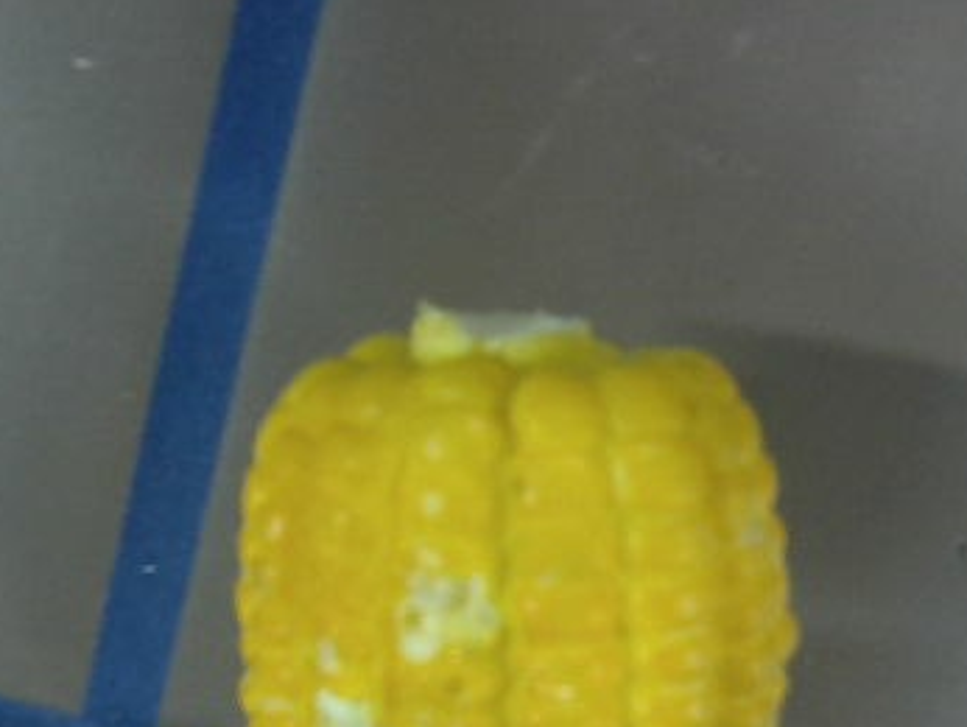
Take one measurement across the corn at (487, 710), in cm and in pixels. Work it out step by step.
Real span ~ 4.8 cm
Opposite edges: (247, 710), (778, 710)
Span in pixels = 778 - 247 = 531 px
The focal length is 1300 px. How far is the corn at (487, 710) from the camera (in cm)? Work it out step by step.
Distance from the camera = focal length * real span / span in pixels = 1300 * 4.8 / 531 = 11.8 cm
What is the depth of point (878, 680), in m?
0.167
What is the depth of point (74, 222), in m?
0.161
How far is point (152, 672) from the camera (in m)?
0.170
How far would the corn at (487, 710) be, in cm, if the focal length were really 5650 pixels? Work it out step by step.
Distance from the camera = focal length * real span / span in pixels = 5650 * 4.8 / 531 = 51.1 cm
